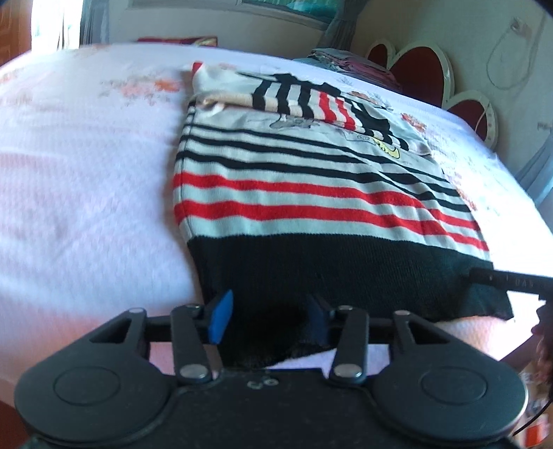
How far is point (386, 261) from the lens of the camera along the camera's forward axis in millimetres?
215

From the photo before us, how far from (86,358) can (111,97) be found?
40.4 centimetres

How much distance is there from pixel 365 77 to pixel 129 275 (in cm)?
138.0

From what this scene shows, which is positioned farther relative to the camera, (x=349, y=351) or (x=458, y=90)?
(x=458, y=90)

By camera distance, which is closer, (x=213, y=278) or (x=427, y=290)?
(x=213, y=278)

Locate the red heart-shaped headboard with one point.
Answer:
[418, 69]

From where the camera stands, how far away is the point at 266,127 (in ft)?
1.071

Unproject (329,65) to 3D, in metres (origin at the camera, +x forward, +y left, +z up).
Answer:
(1.225, -0.297, 0.878)

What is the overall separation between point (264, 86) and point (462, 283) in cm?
42.6

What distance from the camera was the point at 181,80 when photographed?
0.403m

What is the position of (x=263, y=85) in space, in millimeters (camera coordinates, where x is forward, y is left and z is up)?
(425, 22, 254)

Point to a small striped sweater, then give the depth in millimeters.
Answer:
[296,192], 248 millimeters

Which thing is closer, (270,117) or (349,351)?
(349,351)

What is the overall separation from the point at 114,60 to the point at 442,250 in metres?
0.717

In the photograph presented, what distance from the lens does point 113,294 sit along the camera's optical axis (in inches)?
5.44

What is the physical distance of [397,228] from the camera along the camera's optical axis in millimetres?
251

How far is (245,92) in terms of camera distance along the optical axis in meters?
0.377

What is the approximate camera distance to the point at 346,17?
153.6 centimetres

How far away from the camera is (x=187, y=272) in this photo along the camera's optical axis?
16.4 cm
